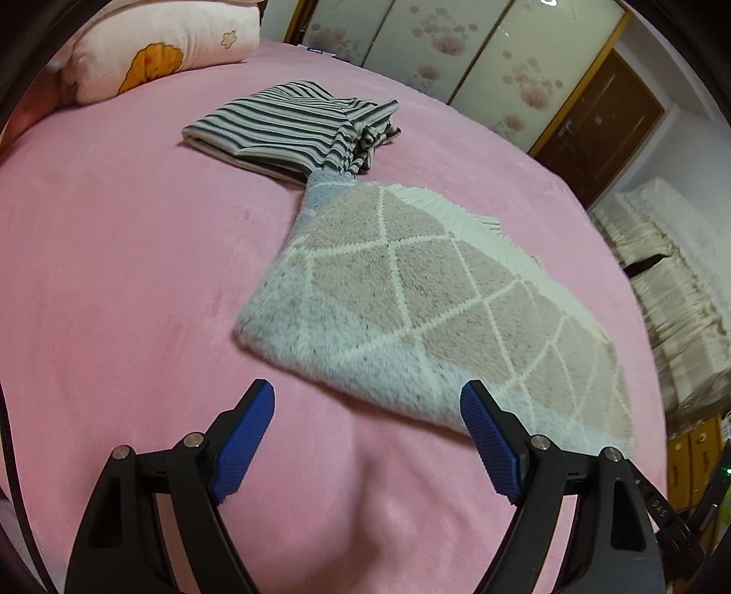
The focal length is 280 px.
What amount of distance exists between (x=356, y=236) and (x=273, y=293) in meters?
0.08

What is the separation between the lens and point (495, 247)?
28.6 cm

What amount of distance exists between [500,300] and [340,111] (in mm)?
304

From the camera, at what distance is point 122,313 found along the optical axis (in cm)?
12.7

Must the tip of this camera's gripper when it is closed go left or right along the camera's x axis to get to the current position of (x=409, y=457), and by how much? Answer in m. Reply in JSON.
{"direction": "right", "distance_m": 0.027}

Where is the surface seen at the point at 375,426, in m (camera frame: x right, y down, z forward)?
(0.007, 0.067, 0.152)

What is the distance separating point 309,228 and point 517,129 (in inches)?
85.53

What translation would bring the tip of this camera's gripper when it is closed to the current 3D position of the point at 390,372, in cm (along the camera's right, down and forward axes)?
(1.6, 0.2, 3.1)

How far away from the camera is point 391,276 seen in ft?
0.64

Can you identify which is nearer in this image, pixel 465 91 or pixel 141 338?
pixel 141 338

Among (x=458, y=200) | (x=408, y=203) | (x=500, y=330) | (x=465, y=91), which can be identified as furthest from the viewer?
(x=465, y=91)

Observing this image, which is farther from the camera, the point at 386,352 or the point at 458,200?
the point at 458,200

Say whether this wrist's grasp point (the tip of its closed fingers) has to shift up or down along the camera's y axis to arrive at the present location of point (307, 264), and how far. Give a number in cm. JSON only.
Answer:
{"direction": "up", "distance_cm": 6.3}

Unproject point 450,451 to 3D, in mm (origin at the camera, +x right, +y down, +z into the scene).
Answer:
(55, 91, 158)

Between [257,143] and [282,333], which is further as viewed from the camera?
[257,143]

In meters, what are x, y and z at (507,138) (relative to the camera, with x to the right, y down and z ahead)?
(1.064, -1.269, 1.600)

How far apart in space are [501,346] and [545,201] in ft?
2.29

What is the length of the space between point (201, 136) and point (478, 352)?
0.35 metres

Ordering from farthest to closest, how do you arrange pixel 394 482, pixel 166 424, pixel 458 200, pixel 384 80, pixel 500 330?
1. pixel 384 80
2. pixel 458 200
3. pixel 500 330
4. pixel 394 482
5. pixel 166 424

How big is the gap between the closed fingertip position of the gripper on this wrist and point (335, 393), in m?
0.03

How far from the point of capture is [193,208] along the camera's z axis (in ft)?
0.64

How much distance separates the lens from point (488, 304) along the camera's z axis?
21.9 cm

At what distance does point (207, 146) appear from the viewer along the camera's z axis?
0.786 ft

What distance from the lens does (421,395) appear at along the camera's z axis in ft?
0.53

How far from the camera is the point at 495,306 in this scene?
22.1cm

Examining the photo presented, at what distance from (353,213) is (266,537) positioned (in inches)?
8.82

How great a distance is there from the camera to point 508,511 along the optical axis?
0.463 ft
